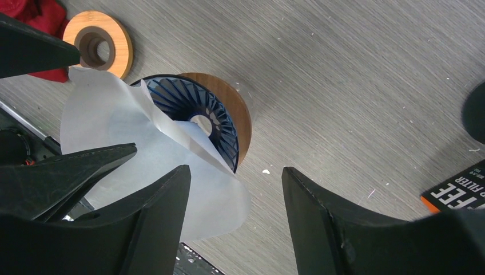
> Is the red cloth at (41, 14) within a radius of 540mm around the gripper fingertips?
Yes
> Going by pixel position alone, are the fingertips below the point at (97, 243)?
No
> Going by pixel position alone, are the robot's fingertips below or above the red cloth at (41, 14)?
Below
